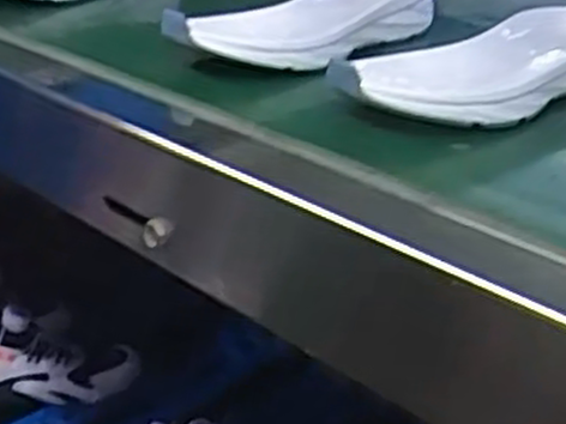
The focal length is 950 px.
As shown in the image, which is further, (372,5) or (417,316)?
(372,5)

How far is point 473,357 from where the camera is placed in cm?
37.5

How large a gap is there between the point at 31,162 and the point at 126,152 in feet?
0.35

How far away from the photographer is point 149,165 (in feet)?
1.68

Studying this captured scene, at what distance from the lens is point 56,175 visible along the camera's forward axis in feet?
1.93

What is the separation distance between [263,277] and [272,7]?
0.25m

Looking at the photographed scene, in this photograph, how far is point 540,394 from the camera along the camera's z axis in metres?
0.36

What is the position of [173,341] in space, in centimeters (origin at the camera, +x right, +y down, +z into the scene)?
(-11.8, 14.0, 102.7)

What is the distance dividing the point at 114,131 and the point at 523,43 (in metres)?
0.26

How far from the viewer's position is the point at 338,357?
16.98 inches

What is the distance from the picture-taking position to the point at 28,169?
0.61m

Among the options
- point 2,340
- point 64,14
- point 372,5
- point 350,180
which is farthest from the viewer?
point 2,340

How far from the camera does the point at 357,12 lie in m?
0.64

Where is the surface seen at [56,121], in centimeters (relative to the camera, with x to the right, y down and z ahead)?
(-13.4, -5.4, 56.3)

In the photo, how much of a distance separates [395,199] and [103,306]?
2.426 ft

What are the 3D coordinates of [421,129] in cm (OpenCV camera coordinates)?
(7.3, -4.3, 49.9)

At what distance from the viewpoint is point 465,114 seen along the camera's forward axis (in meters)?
0.49

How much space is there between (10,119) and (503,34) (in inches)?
12.45

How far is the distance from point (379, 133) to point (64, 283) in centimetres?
68.7

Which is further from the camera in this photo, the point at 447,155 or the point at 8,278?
the point at 8,278

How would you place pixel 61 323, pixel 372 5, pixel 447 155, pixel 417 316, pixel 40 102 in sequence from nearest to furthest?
pixel 417 316, pixel 447 155, pixel 40 102, pixel 372 5, pixel 61 323

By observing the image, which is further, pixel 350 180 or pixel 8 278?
pixel 8 278

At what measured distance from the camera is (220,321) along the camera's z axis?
40.58 inches
